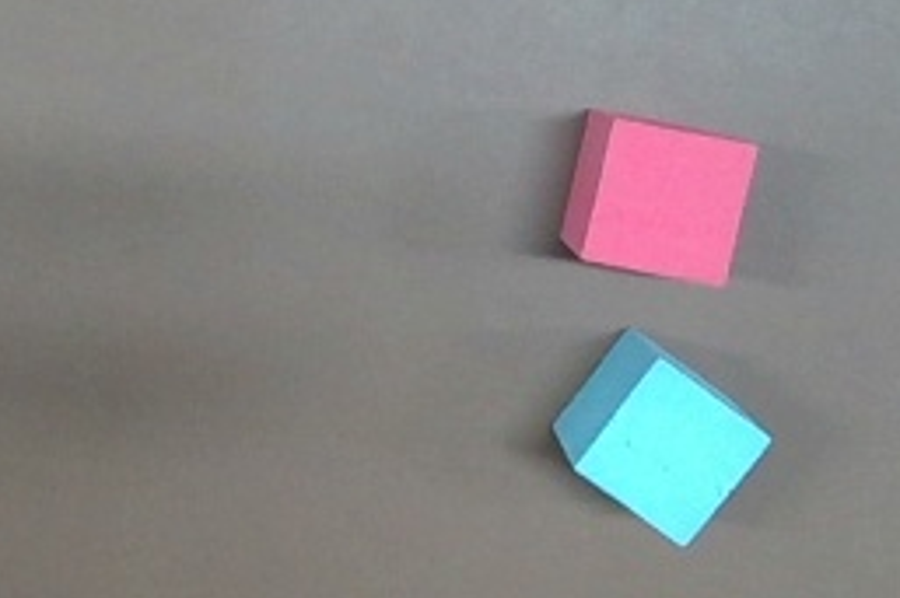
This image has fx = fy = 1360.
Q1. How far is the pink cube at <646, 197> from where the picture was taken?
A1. 54.2 cm

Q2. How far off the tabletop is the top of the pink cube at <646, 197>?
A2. 5.9 cm

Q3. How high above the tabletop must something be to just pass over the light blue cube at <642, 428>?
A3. 6.3 cm

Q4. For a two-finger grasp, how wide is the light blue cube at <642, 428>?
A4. 7.5 cm

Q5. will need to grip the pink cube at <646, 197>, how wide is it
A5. 6.7 cm

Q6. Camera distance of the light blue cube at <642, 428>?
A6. 55.1 cm

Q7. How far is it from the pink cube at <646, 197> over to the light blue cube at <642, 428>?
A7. 9.4 cm

